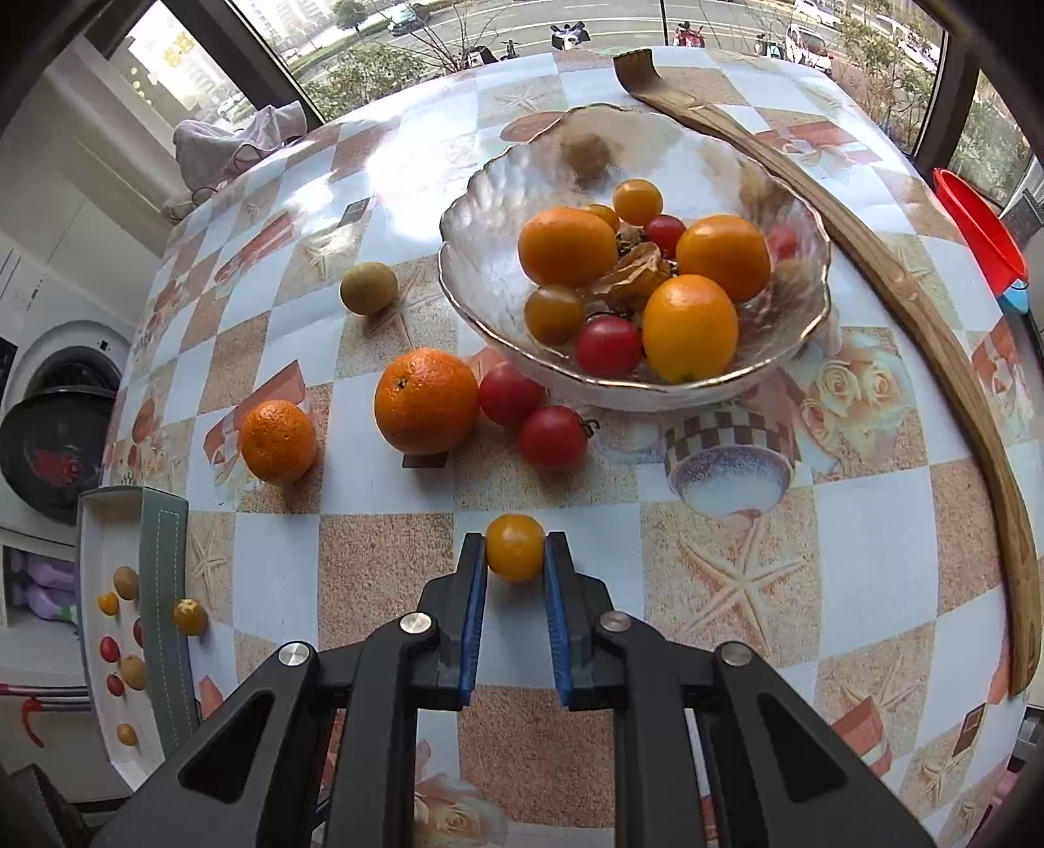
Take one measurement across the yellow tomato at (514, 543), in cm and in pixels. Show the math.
Real size ≈ 2.1 cm
Endpoints: (514, 514), (514, 582)
Apparent size = 582 - 514 = 68 px
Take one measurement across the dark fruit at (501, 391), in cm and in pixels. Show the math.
Real size ≈ 2.0 cm
Endpoints: (482, 378), (530, 413)
Apparent size = √((530 - 482)² + (413 - 378)²) = 59 px
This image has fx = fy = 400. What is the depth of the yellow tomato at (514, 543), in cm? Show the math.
Depth = focal length · real size / apparent size = 400 · 2.1 / 68 = 12.4 cm
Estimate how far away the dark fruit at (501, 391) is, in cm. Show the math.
Depth = focal length · real size / apparent size = 400 · 2.0 / 59 = 13.6 cm
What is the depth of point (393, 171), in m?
0.22
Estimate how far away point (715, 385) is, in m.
0.09
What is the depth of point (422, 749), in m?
0.12
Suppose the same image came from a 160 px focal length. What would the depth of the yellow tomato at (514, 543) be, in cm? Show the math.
Depth = focal length · real size / apparent size = 160 · 2.1 / 68 = 4.9 cm
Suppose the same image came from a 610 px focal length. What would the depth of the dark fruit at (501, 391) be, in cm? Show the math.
Depth = focal length · real size / apparent size = 610 · 2.0 / 59 = 20.7 cm
